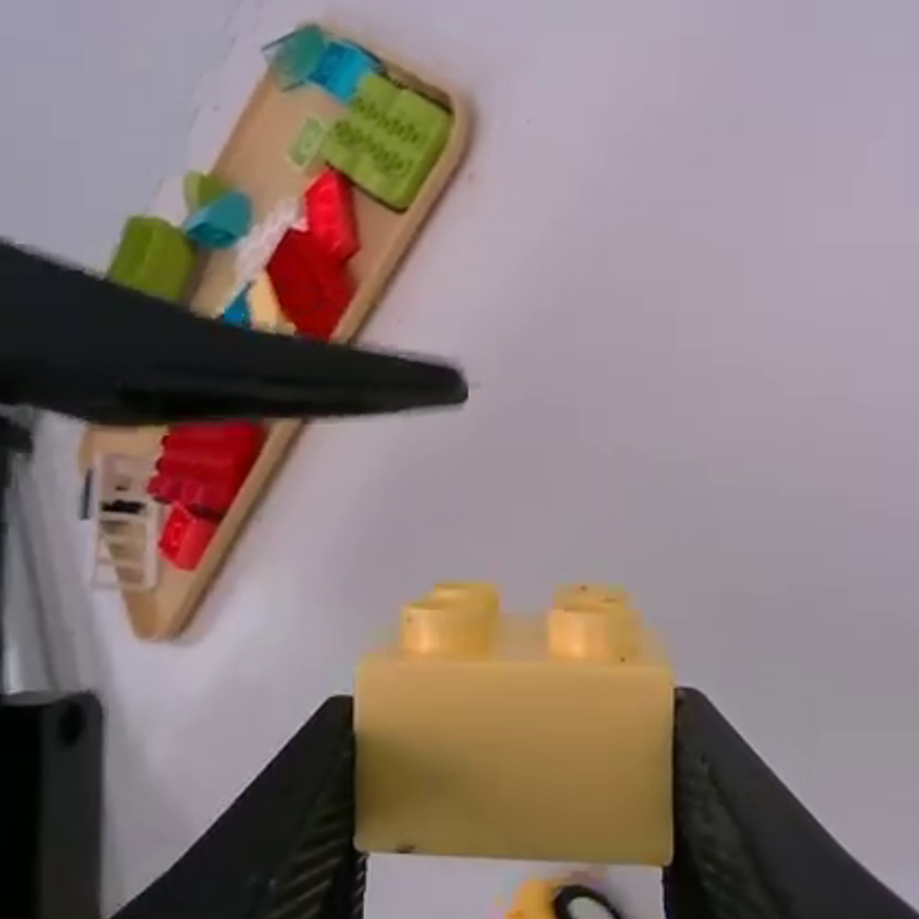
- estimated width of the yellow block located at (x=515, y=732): 3.2 centimetres
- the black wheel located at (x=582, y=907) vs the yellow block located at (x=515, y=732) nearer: the yellow block
